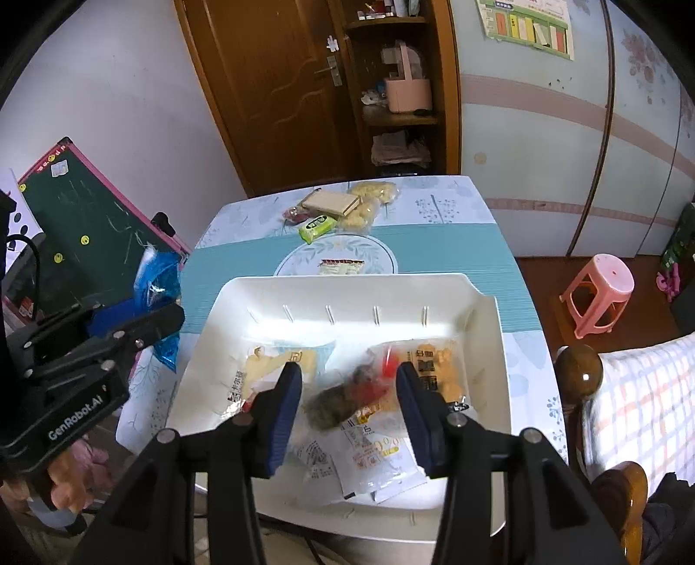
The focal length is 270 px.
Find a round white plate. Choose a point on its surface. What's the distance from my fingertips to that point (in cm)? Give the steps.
Where the fingertips would meet: at (350, 372), depth ≈ 12.9 cm
Round white plate: at (305, 260), depth ≈ 44.7 cm
Forward = object depth − fingertip depth = 44.7 − 12.9 = 31.8 cm
Right of the fingertips ≈ -7.4 cm
Down from the fingertips ≈ -10.3 cm
Distance = √(forward² + right² + down²) = √(31.8² + (-7.4)² + (-10.3)²) = 34.2 cm
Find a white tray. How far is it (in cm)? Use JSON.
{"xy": [365, 310], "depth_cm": 32.4}
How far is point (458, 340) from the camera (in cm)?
30.1
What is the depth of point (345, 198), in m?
0.467
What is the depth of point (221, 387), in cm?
29.3
